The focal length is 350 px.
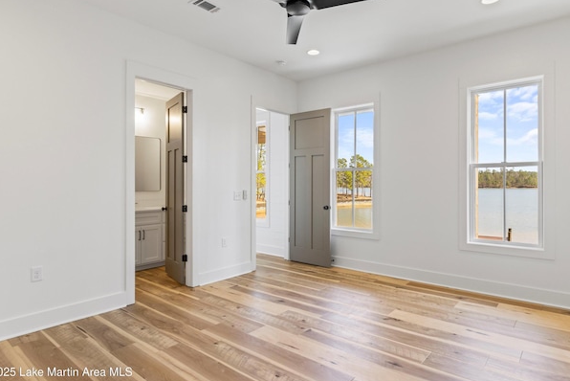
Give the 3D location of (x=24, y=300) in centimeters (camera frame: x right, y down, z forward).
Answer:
(-216, 91, 290)

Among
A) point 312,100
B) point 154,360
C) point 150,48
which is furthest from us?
point 312,100

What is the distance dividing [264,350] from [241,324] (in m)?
0.55

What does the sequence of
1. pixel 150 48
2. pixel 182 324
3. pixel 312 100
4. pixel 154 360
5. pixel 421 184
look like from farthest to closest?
pixel 312 100, pixel 421 184, pixel 150 48, pixel 182 324, pixel 154 360

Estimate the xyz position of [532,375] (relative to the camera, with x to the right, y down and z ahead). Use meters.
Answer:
(1.61, 1.20, 2.26)

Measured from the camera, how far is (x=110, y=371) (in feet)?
7.61

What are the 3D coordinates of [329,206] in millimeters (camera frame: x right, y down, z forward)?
(666, 235, 5183)

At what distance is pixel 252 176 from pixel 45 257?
263 cm

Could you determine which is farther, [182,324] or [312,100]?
[312,100]

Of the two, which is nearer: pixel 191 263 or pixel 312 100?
pixel 191 263

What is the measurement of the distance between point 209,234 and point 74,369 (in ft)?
7.22

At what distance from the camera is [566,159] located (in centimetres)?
350

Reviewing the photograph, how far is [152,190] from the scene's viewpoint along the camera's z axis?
5.74 meters

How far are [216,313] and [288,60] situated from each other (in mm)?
3339

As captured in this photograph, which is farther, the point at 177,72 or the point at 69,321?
the point at 177,72

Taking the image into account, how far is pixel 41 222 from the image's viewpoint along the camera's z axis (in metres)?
3.00

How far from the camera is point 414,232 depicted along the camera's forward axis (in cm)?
451

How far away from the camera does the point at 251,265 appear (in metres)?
4.94

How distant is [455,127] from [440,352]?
268 cm

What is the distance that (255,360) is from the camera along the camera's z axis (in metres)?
2.47

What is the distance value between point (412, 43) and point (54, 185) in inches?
161

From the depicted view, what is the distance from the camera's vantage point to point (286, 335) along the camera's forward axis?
287 cm

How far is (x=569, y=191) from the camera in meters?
3.49
